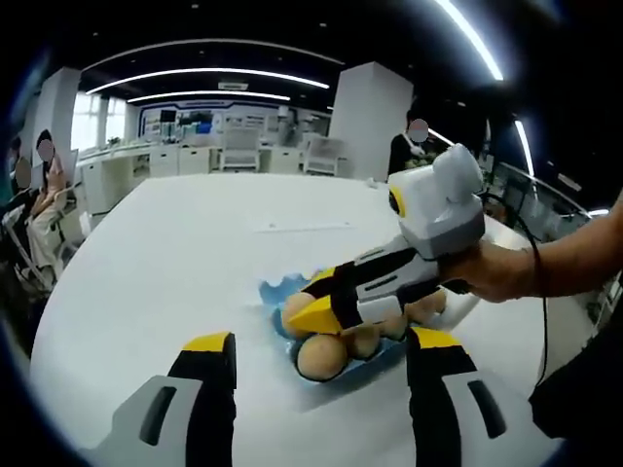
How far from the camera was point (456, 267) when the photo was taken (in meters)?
0.14

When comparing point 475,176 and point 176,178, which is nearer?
point 475,176

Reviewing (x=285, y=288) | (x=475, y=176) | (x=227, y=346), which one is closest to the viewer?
(x=227, y=346)

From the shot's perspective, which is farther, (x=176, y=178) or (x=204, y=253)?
(x=176, y=178)

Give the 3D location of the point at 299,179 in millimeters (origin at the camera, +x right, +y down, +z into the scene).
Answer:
(-89, -277, 962)

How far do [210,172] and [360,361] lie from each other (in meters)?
2.59

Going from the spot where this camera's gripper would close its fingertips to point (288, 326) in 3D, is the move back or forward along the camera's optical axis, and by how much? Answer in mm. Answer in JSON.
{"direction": "forward", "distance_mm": 55}

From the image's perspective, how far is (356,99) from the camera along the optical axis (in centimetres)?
288.2

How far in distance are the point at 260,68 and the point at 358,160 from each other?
11.190 feet

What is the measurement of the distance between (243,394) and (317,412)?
7.0 cm

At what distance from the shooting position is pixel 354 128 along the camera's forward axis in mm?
3033

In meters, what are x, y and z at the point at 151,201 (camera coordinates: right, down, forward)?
(-0.508, -0.108, 0.472)

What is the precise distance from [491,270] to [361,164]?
124.23 inches

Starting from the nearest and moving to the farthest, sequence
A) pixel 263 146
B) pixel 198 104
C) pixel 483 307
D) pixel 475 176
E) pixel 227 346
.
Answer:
pixel 227 346 → pixel 475 176 → pixel 483 307 → pixel 263 146 → pixel 198 104

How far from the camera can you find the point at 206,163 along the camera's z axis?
2056 millimetres

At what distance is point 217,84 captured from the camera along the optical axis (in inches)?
169.86

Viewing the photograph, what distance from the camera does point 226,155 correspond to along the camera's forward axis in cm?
210.3

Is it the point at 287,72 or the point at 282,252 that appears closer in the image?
the point at 282,252

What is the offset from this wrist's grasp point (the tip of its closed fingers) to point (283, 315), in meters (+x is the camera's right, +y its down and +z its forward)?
(-0.030, 0.025, 0.064)

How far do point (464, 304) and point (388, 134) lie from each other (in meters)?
3.36

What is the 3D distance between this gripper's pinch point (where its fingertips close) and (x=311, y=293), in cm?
8.8

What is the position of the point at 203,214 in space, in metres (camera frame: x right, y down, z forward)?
(-0.284, -0.057, 0.458)

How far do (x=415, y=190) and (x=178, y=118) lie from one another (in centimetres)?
601.9

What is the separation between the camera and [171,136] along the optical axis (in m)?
3.79

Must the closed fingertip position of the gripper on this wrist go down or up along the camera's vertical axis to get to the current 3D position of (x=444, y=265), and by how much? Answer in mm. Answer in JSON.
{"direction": "up", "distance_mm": 29}

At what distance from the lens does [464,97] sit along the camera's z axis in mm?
2503

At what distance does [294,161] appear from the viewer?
2.55 metres
